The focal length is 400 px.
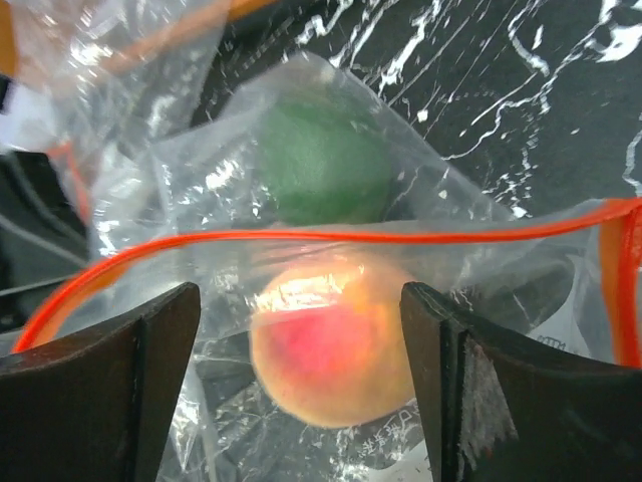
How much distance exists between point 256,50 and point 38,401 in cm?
30.3

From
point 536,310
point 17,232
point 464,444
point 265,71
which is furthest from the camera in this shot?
point 265,71

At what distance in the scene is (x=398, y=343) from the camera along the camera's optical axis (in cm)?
17.0

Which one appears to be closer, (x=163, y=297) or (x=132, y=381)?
(x=132, y=381)

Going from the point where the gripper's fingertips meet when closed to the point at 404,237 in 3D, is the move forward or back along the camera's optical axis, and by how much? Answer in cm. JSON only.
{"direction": "forward", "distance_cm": 3.8}

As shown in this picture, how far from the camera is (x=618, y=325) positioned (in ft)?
0.507

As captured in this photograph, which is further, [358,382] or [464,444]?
[358,382]

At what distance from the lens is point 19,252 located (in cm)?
19.8

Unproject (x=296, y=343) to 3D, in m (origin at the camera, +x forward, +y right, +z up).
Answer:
(0.177, -0.011, -0.044)

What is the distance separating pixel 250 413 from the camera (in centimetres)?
24.2

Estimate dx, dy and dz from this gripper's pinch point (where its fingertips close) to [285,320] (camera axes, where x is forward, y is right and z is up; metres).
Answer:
(0.031, -0.009, -0.018)

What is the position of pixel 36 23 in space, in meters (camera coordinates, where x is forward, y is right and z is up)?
(0.397, -0.290, 0.224)

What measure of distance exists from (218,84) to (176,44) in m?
0.061

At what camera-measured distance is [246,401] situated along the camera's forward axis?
0.806ft

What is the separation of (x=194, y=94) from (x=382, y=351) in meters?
0.280

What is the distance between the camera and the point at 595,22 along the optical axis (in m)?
0.181

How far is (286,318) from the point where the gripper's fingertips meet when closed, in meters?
0.036

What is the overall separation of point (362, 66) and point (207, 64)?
16.0 centimetres

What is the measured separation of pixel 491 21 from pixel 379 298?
161mm

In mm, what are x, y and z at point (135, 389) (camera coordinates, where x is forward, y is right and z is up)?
(94, -45, -35)

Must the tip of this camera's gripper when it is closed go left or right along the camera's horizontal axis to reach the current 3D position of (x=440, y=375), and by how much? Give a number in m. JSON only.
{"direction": "right", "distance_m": 0.040}

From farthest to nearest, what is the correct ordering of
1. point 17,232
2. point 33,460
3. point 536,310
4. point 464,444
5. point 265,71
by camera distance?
point 265,71 > point 17,232 > point 536,310 > point 464,444 > point 33,460

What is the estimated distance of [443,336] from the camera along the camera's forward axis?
10.4 cm

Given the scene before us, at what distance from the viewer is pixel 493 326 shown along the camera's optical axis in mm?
97

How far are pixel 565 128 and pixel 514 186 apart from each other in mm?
34

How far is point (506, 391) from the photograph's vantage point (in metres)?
0.072
